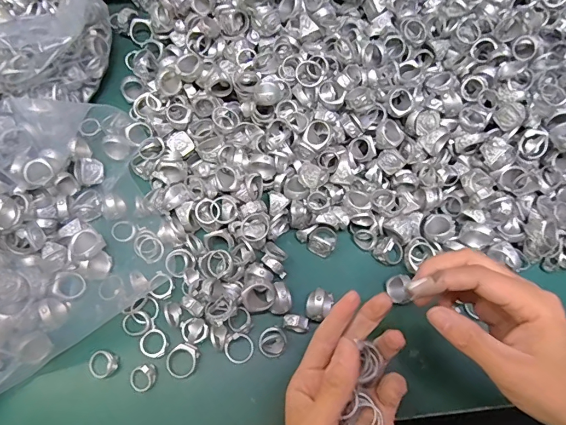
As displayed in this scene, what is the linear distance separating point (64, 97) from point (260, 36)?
0.655 feet

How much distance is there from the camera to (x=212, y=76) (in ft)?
1.294

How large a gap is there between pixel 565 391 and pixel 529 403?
0.021 m

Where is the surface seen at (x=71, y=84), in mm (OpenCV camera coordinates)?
(-206, -124, 403)

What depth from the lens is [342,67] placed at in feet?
1.282

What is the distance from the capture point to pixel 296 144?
381 millimetres

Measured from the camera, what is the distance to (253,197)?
1.235 feet

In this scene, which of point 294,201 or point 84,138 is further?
point 84,138

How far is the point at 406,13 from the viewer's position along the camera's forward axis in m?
0.411

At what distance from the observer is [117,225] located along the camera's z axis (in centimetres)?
38.4

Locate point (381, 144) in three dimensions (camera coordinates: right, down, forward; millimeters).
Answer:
(91, -63, 384)

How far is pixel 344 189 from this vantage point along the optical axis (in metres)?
0.379

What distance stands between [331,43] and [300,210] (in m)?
0.164

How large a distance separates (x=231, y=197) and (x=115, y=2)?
293mm

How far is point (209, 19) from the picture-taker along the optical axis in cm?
41.6

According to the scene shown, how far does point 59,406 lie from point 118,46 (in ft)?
1.202

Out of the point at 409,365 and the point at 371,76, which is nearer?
the point at 409,365

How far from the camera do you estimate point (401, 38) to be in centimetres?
40.0

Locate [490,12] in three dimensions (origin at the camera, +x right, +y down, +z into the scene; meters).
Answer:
(0.196, -0.188, 0.391)

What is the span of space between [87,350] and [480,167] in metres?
0.378

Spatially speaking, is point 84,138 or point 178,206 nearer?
point 178,206
